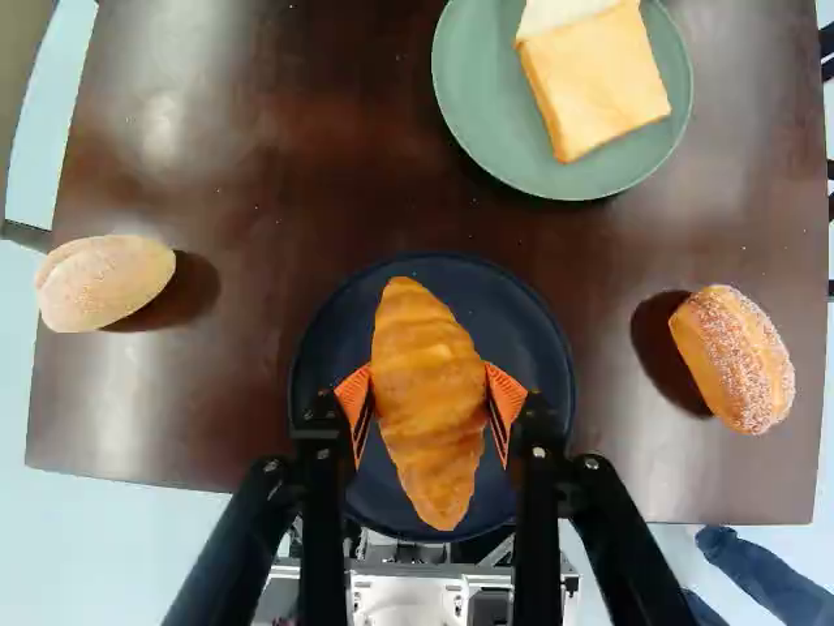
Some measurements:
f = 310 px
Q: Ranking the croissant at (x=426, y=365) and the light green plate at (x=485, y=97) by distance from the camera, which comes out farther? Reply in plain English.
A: In terms of distance to the camera, between the croissant at (x=426, y=365) and the light green plate at (x=485, y=97) the larger belongs to the light green plate.
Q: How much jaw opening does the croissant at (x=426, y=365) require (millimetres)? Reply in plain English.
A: The croissant at (x=426, y=365) is approximately 55 millimetres in width.
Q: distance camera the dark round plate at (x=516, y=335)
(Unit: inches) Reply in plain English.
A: The dark round plate at (x=516, y=335) has a depth from the camera of 11.7 inches.
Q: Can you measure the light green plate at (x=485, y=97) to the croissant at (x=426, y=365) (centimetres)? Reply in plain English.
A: Taking depth into account, the light green plate at (x=485, y=97) and the croissant at (x=426, y=365) are 28.7 centimetres apart.
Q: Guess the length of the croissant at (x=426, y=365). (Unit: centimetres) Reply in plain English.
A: The physical length of the croissant at (x=426, y=365) comes to roughly 12.5 centimetres.
